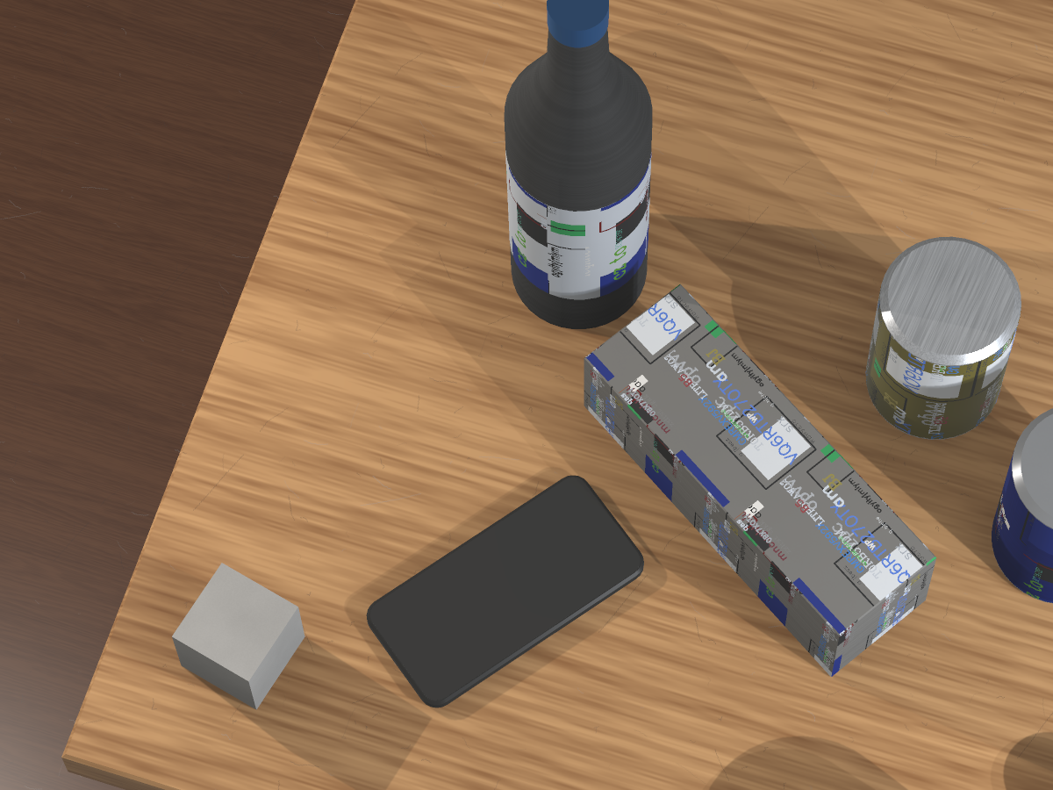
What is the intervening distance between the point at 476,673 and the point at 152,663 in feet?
0.57

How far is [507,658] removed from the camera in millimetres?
1909

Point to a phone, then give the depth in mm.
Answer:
[505,591], 1923 mm

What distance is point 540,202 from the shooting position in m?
1.86

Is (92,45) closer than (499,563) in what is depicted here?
No

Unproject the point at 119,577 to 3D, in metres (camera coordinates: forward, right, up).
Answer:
(2.598, -0.294, -0.132)

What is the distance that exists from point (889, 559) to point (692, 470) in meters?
0.11

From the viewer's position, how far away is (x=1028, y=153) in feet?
6.66

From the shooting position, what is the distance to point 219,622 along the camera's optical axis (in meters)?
1.88

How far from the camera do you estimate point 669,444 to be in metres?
1.89

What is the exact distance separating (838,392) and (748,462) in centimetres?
11.0

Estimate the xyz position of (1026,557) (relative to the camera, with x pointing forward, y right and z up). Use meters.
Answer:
(1.882, 0.262, -0.085)

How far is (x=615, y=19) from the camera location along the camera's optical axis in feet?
6.78

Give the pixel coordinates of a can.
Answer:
[941, 337]

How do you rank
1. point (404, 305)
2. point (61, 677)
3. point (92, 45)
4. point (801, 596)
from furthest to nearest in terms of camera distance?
point (92, 45) → point (61, 677) → point (404, 305) → point (801, 596)

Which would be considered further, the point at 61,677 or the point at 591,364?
the point at 61,677

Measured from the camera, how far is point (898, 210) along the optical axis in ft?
6.62

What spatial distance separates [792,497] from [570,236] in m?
0.18

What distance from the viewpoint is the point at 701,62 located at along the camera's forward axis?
2.06 m
